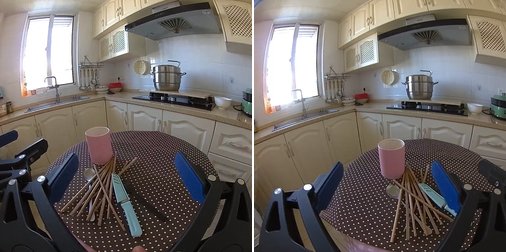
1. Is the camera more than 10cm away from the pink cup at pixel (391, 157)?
Yes.
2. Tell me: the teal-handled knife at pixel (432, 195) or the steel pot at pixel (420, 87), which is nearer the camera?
Closer: the teal-handled knife
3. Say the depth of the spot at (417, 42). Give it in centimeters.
Estimated at 108.5cm.
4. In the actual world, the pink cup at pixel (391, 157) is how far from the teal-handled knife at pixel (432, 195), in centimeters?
Best guess: 16.1cm.
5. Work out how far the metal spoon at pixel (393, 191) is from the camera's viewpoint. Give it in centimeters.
It's 29.3cm away.
